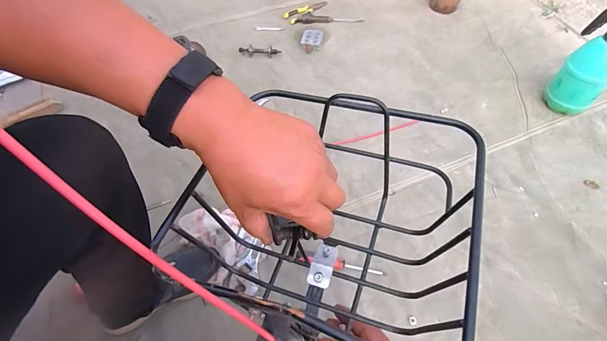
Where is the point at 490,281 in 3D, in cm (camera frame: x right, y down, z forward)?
(41.8, 24.9, 75.9)

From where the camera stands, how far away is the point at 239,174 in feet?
0.866

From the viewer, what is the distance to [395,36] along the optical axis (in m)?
1.215

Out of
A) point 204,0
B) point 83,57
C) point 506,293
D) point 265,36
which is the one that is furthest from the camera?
point 204,0

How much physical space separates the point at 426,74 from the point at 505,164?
0.380 m

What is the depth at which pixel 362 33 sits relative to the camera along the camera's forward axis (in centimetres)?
121.8

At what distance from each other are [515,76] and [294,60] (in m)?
0.711

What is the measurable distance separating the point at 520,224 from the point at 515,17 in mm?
860

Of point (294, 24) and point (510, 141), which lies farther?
point (294, 24)

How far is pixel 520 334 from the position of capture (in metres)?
0.698

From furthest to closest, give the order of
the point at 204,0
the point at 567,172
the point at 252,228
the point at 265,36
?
the point at 204,0 → the point at 265,36 → the point at 567,172 → the point at 252,228

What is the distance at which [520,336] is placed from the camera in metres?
0.697

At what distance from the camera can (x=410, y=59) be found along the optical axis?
1142 mm

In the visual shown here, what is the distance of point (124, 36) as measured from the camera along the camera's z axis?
232mm

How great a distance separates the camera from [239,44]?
117.5cm

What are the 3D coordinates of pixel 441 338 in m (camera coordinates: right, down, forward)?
(0.282, 0.345, 0.691)

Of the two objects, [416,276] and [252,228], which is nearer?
[252,228]

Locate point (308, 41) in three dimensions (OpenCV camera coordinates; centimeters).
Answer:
(1.6, -44.5, 116.7)

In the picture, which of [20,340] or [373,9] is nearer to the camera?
[20,340]

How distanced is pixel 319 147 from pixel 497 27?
1.242 meters

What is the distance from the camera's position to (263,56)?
114.7 centimetres

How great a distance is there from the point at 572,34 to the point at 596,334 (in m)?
1.029

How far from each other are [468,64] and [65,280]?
1.255 metres
